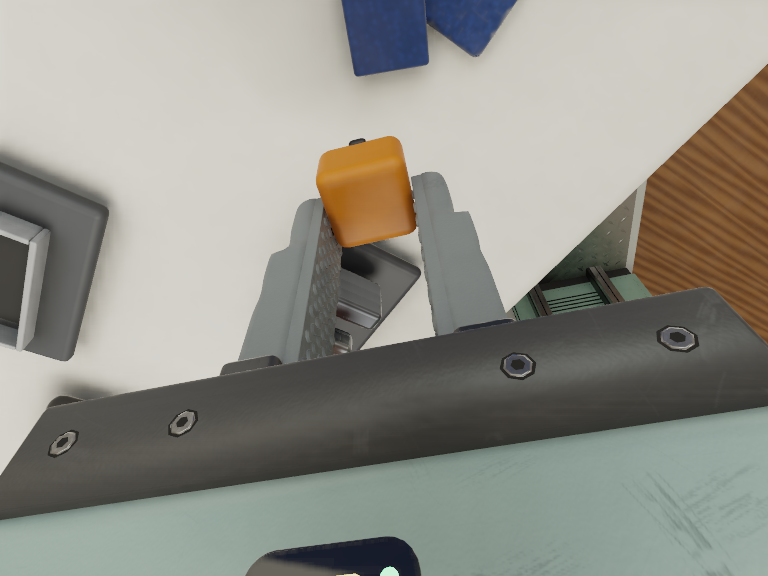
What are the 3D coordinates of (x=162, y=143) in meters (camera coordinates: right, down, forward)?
(-0.100, -0.065, 0.195)

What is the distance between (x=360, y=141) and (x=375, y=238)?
0.103 ft

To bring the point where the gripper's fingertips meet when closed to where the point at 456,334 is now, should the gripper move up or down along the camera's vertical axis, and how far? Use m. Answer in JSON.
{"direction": "down", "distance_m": 0.034}

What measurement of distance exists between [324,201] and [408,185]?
0.086 ft

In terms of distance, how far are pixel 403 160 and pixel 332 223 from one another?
3.0 cm

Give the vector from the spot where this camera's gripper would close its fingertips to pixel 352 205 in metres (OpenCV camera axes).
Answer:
(-0.006, 0.001, -0.017)

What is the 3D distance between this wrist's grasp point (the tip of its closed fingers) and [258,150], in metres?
0.081

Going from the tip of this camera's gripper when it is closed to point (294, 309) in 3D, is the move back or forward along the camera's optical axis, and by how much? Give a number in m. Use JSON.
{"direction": "back", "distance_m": 0.048}

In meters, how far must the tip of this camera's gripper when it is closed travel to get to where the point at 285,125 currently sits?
0.073

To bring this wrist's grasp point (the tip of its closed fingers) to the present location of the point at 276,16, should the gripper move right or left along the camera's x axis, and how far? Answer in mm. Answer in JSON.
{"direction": "left", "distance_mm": 38}

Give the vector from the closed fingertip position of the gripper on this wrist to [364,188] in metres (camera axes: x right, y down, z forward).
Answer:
(-0.003, -0.003, -0.020)

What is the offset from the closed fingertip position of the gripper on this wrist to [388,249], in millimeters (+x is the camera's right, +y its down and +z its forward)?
(6, 6, 84)

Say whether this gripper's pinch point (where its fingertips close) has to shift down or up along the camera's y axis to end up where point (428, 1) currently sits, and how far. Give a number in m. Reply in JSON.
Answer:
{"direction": "up", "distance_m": 0.078}

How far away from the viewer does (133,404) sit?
7.2cm

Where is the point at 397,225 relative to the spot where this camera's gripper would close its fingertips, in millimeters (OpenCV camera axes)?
(8, 7, -12)

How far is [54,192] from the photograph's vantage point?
194 mm

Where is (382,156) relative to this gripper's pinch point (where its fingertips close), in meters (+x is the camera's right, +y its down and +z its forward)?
(0.003, -0.012, -0.023)

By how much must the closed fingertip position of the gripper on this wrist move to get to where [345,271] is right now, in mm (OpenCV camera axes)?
(-16, 19, 63)

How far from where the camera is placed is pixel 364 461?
54mm

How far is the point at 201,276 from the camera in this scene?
0.794ft
